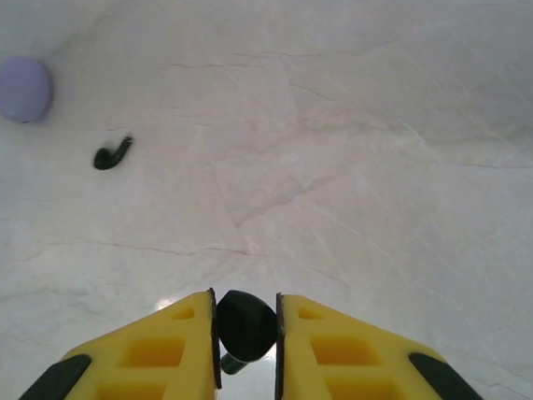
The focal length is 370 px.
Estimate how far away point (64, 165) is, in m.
0.27
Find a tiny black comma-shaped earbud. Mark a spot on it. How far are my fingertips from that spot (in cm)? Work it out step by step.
Where the fingertips would meet: pixel (247, 315), depth ≈ 9.3 cm
Tiny black comma-shaped earbud: pixel (246, 321), depth ≈ 8.6 cm
Ahead = object depth - fingertip depth = 8.6 - 9.3 = -0.7 cm
Right of the fingertips ≈ 0.0 cm
Down from the fingertips ≈ -0.1 cm
Straight-line distance = √(ahead² + right² + down²) = √((-0.7)² + 0.0² + (-0.1)²) = 0.7 cm
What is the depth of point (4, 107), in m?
0.27
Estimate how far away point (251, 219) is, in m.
0.22
